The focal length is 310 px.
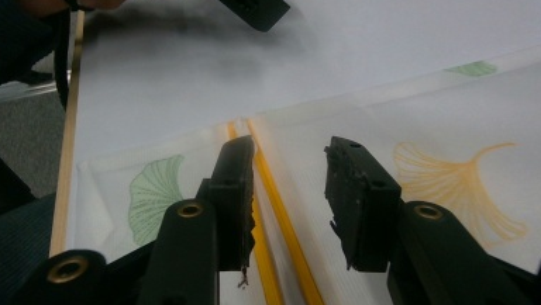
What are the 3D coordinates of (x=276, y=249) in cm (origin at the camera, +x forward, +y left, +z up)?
(14.3, -0.3, -4.5)

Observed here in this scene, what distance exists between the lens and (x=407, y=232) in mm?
67

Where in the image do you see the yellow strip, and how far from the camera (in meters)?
[282,226], 0.148 meters

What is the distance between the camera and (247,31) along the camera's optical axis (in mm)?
234

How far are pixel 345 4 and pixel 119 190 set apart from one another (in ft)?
0.718

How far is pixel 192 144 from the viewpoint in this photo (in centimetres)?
17.7

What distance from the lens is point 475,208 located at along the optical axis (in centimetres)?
15.2

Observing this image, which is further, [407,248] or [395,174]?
[395,174]

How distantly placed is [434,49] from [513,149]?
3.37 inches

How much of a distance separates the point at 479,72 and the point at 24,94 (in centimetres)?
138.3

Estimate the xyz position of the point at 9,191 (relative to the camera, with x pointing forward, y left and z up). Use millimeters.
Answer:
(365, 322, -49)

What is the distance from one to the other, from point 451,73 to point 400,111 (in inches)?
1.99

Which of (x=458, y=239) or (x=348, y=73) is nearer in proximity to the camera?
(x=458, y=239)

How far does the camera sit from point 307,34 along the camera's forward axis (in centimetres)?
23.0

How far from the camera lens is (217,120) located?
0.612ft

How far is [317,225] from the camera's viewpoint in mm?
150

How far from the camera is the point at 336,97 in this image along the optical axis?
195 mm

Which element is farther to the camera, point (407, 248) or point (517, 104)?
point (517, 104)
